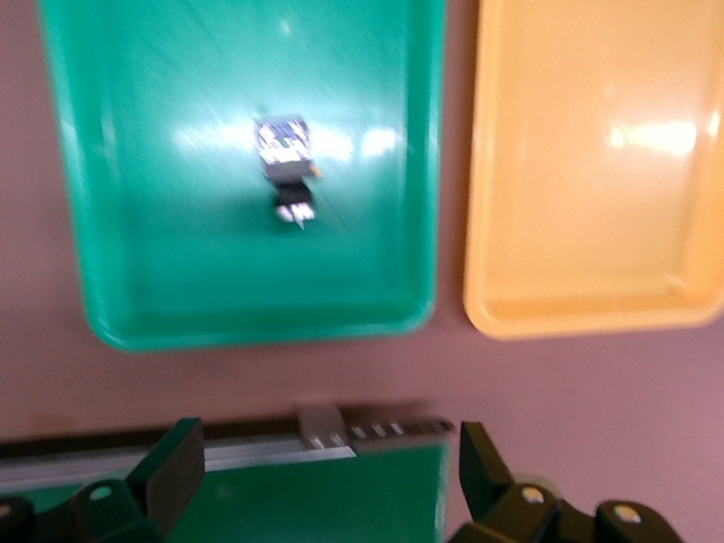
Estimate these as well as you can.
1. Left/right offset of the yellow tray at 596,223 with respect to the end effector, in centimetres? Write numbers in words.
right: twenty-two centimetres
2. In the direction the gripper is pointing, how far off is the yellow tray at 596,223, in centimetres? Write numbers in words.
twenty-three centimetres
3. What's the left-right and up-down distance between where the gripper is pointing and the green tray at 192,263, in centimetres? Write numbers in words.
left: twelve centimetres, up: five centimetres
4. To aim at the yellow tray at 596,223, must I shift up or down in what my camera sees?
up
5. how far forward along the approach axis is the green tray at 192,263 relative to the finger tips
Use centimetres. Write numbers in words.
seventeen centimetres
